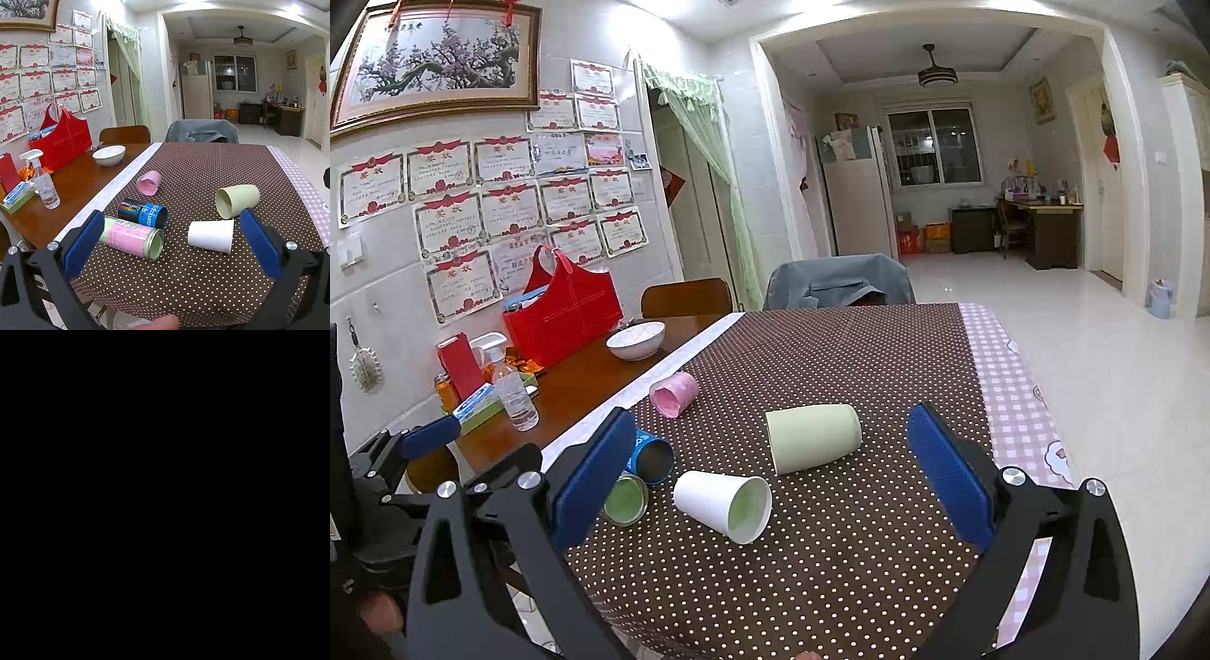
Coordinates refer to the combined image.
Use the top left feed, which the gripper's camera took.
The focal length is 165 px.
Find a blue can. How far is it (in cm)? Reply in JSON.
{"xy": [143, 213], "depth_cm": 32.9}
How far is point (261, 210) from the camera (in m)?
0.371
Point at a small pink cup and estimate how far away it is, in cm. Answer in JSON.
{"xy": [149, 183], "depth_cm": 47.6}
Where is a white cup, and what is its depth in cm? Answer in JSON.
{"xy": [210, 236], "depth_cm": 26.6}
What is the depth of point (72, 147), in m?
0.849
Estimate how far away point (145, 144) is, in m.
0.971
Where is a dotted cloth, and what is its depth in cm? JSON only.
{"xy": [210, 167], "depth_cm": 62.7}
